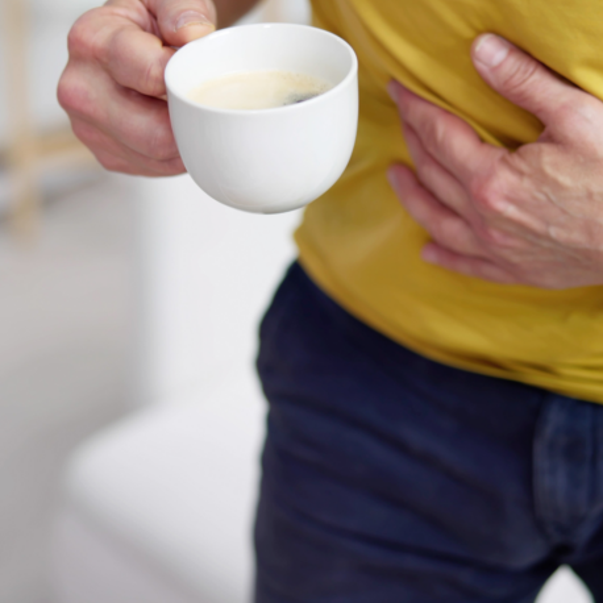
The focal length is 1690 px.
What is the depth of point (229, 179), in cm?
77.6
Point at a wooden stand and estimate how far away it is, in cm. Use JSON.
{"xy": [24, 121], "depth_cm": 256.3}
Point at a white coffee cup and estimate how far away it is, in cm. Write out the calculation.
Pixel: (266, 133)
Edges: (187, 170), (354, 55)
Span in the image = √((354 - 187)² + (170 - 55)²) = 203 px
Actual span ≈ 9.4 cm
Distance = focal length × actual span / span in the image = 1690 × 9.4 / 203 = 78.3 cm
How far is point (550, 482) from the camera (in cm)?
92.4
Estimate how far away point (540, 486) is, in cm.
92.6
